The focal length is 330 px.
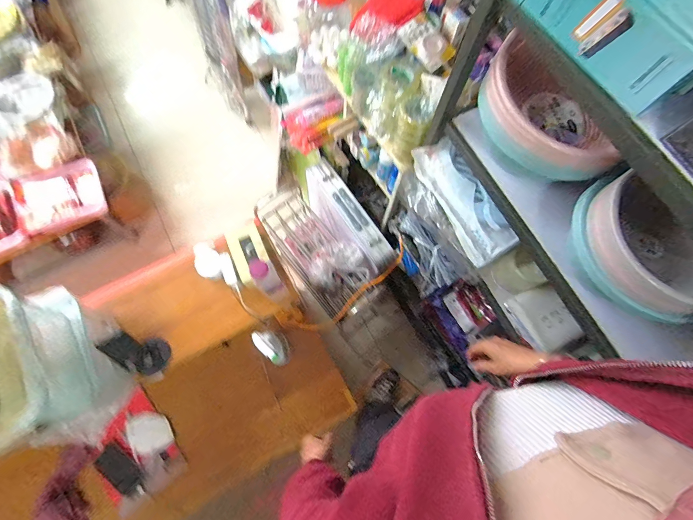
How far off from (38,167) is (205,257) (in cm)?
128.7

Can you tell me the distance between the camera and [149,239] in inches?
79.45

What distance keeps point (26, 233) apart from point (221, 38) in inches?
53.56

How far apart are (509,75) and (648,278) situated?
0.524m

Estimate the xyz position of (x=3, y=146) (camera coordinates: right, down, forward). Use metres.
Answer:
(-1.658, -0.547, 1.584)

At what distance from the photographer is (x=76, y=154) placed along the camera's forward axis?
1.579 metres

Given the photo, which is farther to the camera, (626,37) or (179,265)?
(179,265)

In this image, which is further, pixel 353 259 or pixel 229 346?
pixel 353 259

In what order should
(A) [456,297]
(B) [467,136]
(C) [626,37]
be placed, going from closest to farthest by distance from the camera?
(C) [626,37] < (B) [467,136] < (A) [456,297]

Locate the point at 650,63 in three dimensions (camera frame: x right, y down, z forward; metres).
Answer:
(0.387, -0.250, 0.417)

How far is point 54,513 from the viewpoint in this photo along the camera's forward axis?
0.902 meters

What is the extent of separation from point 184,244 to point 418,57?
1.893 meters

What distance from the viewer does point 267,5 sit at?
120.5 centimetres

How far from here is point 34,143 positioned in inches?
60.04

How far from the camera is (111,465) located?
37.16 inches

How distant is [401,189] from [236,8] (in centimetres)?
142.7

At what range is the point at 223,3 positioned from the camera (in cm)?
169.3

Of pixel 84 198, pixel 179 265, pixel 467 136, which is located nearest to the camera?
pixel 467 136

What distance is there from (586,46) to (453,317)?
0.913 m

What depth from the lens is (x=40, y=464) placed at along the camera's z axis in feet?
2.960

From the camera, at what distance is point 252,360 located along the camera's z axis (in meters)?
1.038

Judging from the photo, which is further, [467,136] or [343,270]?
[343,270]

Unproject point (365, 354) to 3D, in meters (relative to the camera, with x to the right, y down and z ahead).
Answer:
(0.097, 0.475, 1.653)
